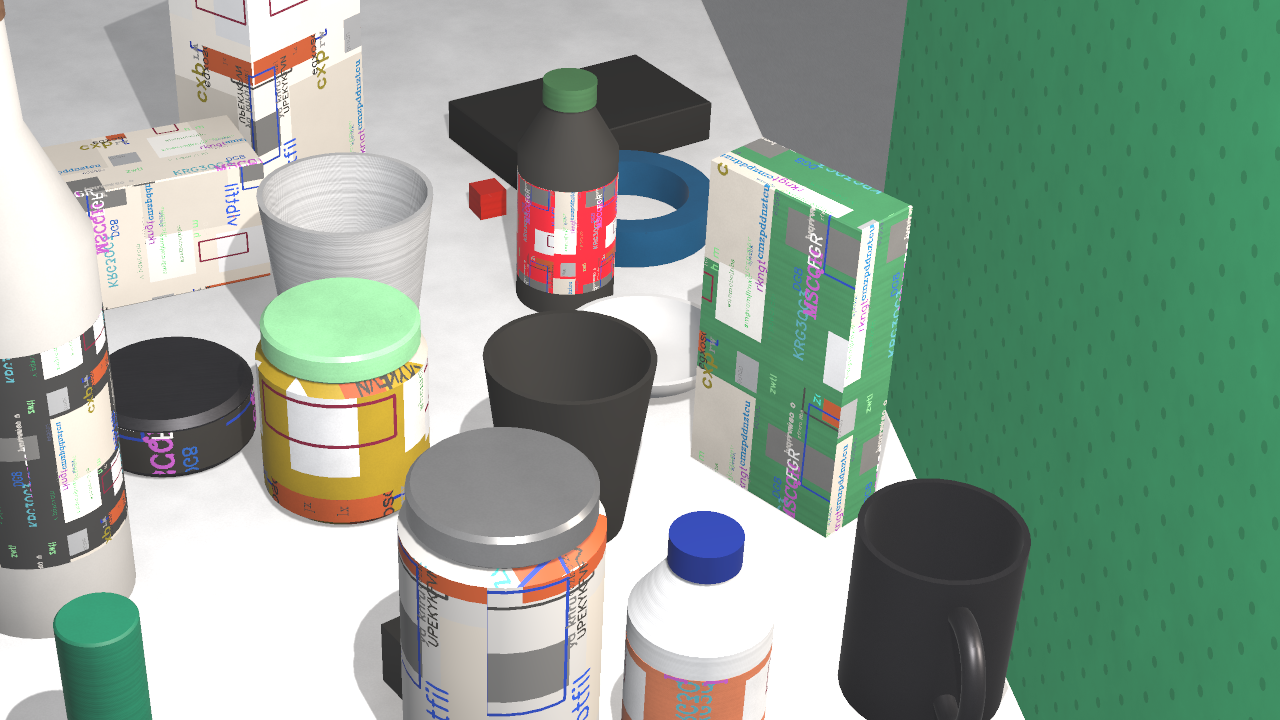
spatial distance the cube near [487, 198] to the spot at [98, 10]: 0.427 meters
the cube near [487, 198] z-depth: 1.226 meters
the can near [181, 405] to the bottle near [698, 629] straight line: 0.341 meters
